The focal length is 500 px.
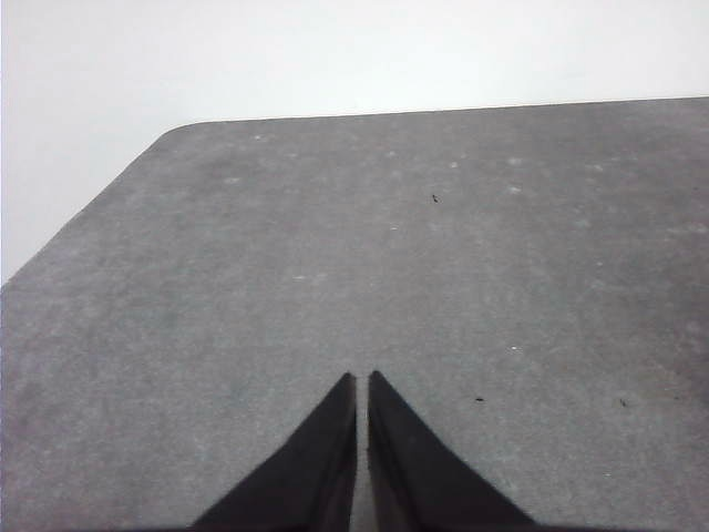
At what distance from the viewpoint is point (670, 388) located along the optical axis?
26.8 cm

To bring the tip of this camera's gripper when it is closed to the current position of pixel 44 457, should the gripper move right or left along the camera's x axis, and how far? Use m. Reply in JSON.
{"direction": "left", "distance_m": 0.159}

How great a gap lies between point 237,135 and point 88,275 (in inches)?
12.82

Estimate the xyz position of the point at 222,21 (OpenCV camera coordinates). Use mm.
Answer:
(-180, -314, 646)

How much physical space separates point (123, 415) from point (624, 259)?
1.136 feet

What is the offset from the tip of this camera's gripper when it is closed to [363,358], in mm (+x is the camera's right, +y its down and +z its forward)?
(0, 25, 175)

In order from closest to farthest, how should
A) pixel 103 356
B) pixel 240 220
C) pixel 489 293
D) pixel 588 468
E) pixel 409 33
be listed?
pixel 588 468, pixel 103 356, pixel 489 293, pixel 240 220, pixel 409 33

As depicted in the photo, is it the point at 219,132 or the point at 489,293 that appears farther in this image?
the point at 219,132

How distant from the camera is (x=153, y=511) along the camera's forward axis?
22.4cm

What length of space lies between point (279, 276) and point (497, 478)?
0.695 ft

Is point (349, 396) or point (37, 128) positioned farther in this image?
point (37, 128)

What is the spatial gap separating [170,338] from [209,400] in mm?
66

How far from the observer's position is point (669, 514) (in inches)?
8.28

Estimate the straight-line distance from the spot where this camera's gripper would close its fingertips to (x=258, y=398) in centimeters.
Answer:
17.0

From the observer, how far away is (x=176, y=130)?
696mm

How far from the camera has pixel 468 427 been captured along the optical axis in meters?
0.25

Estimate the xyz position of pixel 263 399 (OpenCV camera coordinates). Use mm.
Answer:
(-54, 73, 276)

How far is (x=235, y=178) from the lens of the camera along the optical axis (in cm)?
53.9

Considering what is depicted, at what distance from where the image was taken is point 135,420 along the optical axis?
26.8cm

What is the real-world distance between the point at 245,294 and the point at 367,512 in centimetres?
18.5

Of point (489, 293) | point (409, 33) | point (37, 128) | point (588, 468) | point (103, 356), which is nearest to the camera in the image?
point (588, 468)

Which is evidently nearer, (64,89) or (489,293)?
(489,293)

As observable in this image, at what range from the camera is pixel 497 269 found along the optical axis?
1.211 ft

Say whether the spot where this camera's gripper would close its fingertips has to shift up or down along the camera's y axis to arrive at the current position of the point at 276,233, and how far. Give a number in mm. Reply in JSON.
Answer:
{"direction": "up", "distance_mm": 59}

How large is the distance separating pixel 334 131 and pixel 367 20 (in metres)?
0.14

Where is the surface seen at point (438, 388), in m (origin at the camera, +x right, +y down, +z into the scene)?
(0.041, 0.067, 0.276)

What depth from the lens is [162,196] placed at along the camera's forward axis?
51.0cm
